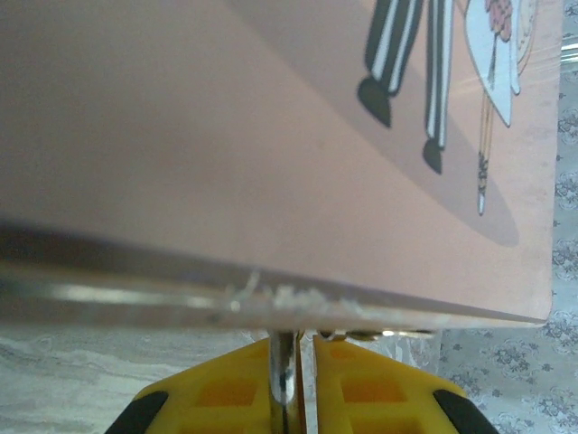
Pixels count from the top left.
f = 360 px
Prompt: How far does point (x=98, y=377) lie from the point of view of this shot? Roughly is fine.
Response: Approximately 11 centimeters

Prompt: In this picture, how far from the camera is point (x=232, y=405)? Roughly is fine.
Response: Approximately 6 centimeters

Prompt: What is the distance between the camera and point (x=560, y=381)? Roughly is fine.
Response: Approximately 53 centimeters

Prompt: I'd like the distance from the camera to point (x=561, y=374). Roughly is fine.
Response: Approximately 53 centimeters

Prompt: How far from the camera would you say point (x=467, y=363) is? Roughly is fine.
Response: Approximately 60 centimeters

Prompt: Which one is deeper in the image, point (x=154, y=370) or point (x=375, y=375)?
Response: Point (x=154, y=370)

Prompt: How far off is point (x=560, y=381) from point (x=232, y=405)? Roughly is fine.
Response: Approximately 66 centimeters

